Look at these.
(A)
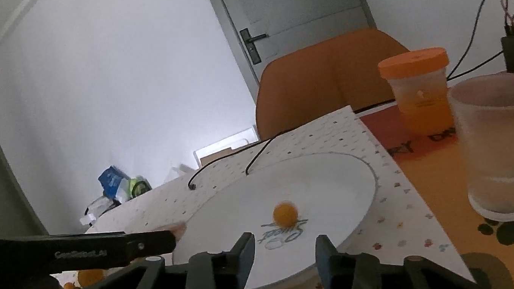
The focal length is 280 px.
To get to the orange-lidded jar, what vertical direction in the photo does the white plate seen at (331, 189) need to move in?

Up

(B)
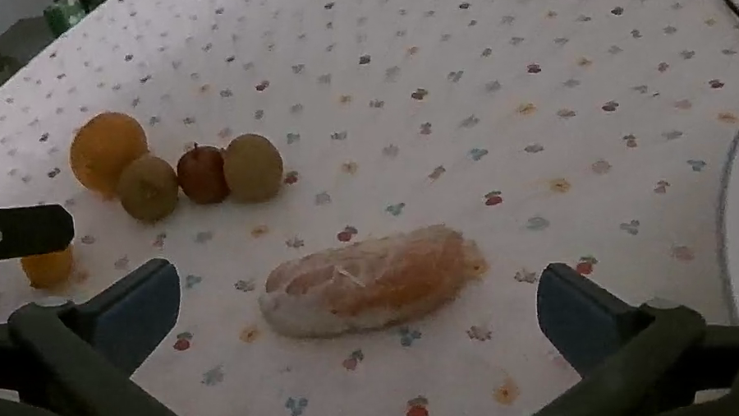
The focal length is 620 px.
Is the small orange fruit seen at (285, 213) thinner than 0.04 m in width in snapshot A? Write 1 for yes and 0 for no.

1

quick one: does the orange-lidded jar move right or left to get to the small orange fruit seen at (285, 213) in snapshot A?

Left

